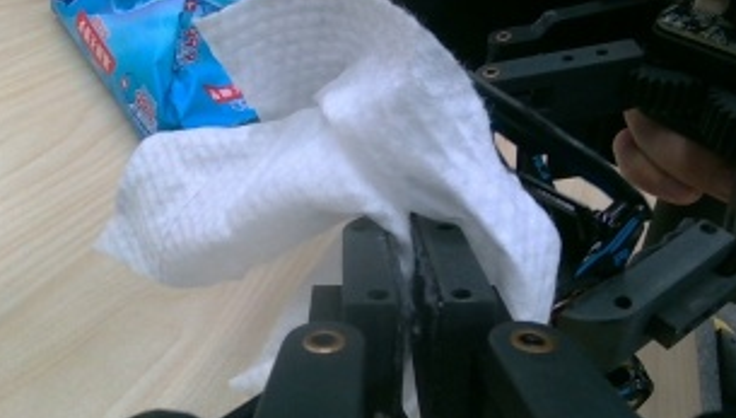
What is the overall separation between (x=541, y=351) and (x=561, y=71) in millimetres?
116

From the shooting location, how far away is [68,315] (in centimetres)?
20.5

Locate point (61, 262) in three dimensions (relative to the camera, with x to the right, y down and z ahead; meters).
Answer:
(-0.133, 0.023, 0.221)

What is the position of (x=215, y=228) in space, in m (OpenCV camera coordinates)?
(-0.033, 0.004, 0.111)

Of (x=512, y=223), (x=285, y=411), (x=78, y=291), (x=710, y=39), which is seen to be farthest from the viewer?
(x=78, y=291)

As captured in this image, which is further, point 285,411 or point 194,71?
point 194,71

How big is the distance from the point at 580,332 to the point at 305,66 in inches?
2.91

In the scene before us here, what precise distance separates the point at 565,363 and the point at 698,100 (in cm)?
12.2

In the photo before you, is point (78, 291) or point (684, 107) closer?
point (684, 107)

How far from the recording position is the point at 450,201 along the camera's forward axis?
0.313 feet

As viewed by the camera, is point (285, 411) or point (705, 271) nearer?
point (285, 411)

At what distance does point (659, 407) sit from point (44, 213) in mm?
311

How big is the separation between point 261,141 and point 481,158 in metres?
0.049

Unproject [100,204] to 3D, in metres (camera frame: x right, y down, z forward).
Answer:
(-0.131, -0.002, 0.250)

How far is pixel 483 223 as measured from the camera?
93 mm

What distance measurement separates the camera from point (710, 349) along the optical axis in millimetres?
1358

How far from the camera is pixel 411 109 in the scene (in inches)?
3.62

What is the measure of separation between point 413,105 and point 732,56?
0.102m

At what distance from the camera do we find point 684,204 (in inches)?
7.24

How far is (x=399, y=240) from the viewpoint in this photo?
0.330ft

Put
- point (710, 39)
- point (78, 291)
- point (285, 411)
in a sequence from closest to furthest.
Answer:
point (285, 411) < point (710, 39) < point (78, 291)

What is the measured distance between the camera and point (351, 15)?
97mm

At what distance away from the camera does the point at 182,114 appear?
0.826 feet
